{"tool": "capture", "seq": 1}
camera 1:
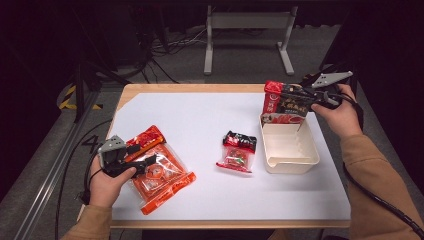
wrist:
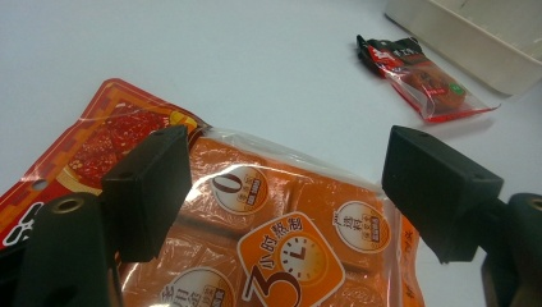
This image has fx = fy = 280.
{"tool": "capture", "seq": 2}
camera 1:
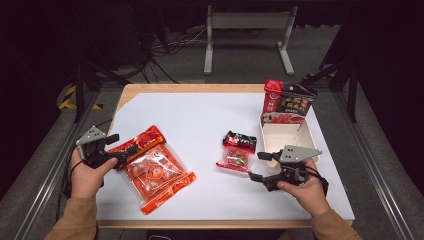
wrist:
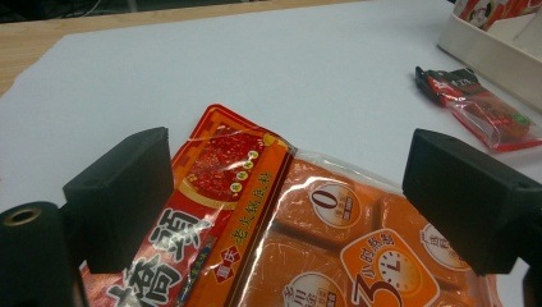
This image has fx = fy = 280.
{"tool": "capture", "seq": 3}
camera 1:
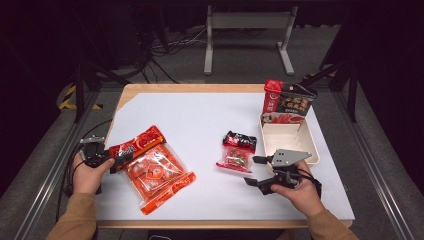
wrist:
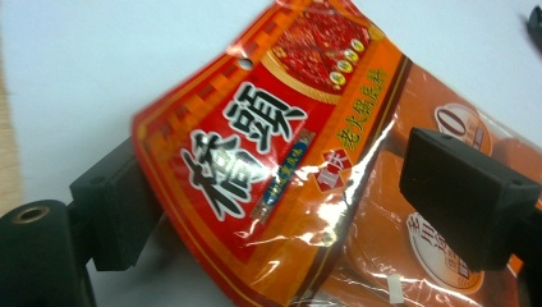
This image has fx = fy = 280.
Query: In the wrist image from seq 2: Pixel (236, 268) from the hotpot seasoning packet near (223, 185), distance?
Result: ~0.062 m
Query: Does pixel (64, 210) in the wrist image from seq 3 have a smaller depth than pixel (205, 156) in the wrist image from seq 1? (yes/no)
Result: yes
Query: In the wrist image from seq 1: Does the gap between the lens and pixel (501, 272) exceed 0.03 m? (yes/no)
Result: yes
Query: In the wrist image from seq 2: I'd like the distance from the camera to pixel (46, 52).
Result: ~0.282 m
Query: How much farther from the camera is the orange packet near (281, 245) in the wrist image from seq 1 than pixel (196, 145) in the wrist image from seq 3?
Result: 0.049 m
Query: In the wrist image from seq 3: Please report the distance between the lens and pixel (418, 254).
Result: ~0.108 m
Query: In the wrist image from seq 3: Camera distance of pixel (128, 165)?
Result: ~0.072 m
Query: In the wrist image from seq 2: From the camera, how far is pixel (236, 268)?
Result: ~0.163 m
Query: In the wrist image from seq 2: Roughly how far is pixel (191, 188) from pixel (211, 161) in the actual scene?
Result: ~0.028 m
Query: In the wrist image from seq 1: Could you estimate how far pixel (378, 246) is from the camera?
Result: ~0.168 m
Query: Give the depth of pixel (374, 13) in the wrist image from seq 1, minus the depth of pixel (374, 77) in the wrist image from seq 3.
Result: 0.268 m
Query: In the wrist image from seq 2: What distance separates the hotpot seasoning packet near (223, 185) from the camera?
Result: ~0.205 m
